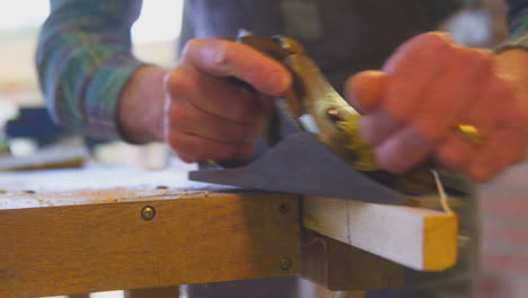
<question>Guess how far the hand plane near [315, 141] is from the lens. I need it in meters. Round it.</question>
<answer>0.68 meters</answer>
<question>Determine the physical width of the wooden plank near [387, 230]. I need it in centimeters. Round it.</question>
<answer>4 centimeters</answer>
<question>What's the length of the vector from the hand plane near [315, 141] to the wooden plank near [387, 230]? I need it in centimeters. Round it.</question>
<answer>10 centimeters</answer>
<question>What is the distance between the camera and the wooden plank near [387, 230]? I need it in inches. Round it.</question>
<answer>25 inches</answer>
